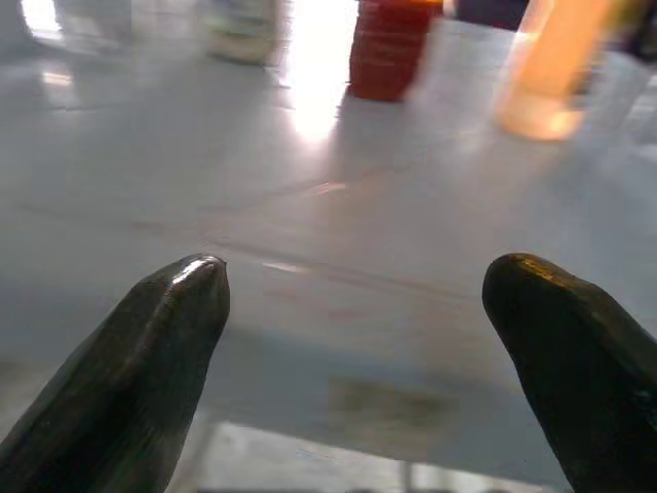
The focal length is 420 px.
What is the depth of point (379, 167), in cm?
20.3
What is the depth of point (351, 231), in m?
0.156
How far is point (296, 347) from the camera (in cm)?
11.6
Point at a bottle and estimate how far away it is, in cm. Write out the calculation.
Position in the image: (393, 28)
Endpoints: (354, 41), (422, 53)
Size in the image = sqrt((422 - 354)**2 + (53 - 41)**2) = 69 px
Physical size ~ 4.5 cm
Distance = focal length * physical size / size in the image = 420 * 4.5 / 69 = 27.4 cm
